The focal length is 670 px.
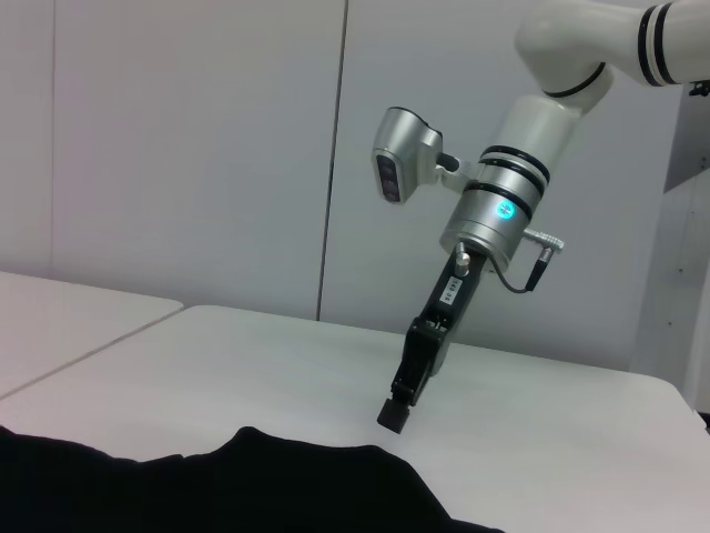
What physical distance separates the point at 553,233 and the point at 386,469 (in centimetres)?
45.0

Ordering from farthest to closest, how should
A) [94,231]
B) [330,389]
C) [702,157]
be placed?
[702,157] > [94,231] > [330,389]

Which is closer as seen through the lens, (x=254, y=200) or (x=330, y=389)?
(x=330, y=389)

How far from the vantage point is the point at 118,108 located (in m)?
0.91

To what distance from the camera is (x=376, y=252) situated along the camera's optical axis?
0.87 meters

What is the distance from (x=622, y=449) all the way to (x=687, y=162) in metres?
1.41

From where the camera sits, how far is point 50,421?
1.739ft

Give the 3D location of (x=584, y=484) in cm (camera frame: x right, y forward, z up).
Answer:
(17.6, 50.8, -16.0)

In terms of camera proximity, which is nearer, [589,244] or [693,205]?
[589,244]

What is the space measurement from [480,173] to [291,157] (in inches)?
15.49

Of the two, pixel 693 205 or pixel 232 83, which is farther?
pixel 693 205

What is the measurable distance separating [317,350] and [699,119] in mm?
1426

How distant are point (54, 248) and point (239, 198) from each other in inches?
11.12

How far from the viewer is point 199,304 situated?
93.1cm

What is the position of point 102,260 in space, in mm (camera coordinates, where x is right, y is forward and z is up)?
(-341, 948, 14)

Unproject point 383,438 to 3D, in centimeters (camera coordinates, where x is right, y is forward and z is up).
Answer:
(2.9, 55.3, -13.7)

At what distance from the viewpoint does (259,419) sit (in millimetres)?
565

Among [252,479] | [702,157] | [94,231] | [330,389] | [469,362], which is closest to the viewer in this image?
[252,479]

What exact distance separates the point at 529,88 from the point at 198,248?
47.1cm

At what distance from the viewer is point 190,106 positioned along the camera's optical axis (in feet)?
2.90

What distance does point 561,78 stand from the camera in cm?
52.6

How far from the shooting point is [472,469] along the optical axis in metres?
0.52

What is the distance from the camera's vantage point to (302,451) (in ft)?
1.62
